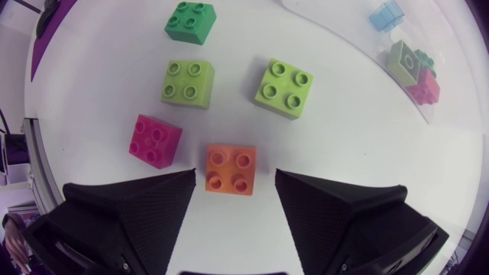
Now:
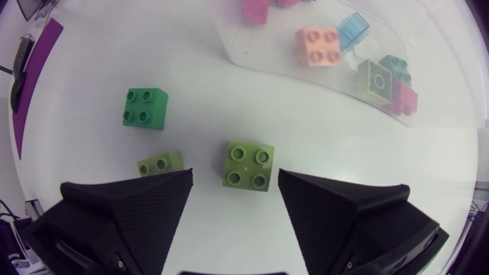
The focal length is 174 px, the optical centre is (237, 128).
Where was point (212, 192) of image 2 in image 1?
[237, 112]
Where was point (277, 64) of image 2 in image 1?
[323, 19]
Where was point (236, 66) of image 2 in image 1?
[286, 9]
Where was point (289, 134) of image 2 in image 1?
[325, 77]
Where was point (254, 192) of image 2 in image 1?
[281, 123]
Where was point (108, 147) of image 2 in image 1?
[137, 55]
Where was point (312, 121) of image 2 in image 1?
[346, 74]
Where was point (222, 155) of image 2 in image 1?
[258, 77]
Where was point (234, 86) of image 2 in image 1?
[282, 24]
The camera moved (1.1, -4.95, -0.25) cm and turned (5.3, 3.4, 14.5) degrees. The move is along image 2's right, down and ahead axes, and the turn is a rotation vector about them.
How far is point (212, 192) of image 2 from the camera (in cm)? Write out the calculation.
In image 1: (237, 112)
Lens distortion: small
Without the rotation = (237, 112) rotated by (-5.3, -3.4, -14.5) degrees = (225, 130)
Disparity in y = 130 − 192 = -62 px
Pixels from centre = 130 − 128 = 2 px
Depth = (focal length × move down − pixels from centre × move ahead) / disparity = (174 × (-4.95) − 2 × (-0.25)) / (-62) = (-861.3 − (-0.5)) / (-62) = -860.8 / (-62) = 13.9 cm
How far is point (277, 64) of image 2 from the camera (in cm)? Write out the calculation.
In image 1: (323, 19)
Lens distortion: too large to triangulate
Estimated depth ≈ 13.8 cm
